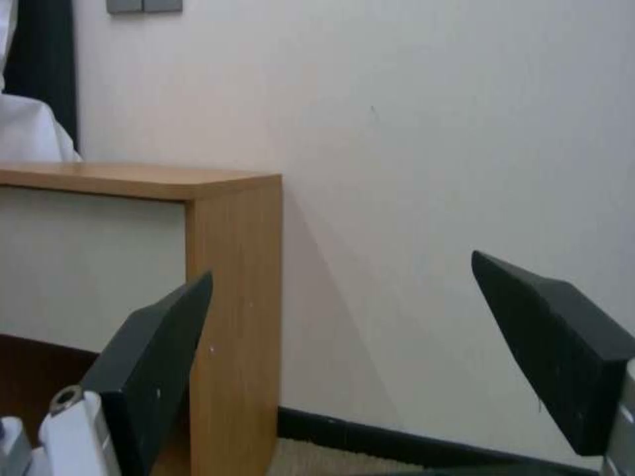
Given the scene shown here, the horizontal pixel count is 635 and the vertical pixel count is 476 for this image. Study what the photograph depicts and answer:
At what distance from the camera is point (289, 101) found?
0.633 metres

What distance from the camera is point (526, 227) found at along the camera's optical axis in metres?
0.578

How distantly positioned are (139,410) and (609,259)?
2.408 ft

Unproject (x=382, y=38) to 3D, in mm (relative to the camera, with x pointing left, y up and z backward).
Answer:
(-119, 278, -586)

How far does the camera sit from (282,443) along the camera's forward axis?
0.712m

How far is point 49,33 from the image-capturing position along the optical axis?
658 millimetres

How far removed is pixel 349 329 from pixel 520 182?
378mm

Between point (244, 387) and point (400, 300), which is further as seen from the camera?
point (400, 300)

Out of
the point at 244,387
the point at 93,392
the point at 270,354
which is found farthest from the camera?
the point at 270,354

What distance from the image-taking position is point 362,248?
641 millimetres

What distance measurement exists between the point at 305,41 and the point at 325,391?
536 mm

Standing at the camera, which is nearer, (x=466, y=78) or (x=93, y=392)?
(x=93, y=392)

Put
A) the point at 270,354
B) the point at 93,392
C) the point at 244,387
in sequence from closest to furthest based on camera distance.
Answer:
the point at 93,392, the point at 244,387, the point at 270,354

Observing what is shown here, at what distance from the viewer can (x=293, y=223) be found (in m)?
0.662

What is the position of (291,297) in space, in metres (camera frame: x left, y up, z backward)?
(0.055, -0.090, -0.682)

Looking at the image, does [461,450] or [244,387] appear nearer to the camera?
[244,387]

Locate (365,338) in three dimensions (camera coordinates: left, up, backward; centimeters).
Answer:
(-9.8, -15.0, -66.3)

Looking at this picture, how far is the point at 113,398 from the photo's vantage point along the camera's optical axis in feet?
0.235

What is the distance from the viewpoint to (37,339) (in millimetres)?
409

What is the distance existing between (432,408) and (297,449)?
294mm

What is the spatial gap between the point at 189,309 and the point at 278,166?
0.561m

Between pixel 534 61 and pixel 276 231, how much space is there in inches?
19.89

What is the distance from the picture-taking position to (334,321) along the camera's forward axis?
671 mm
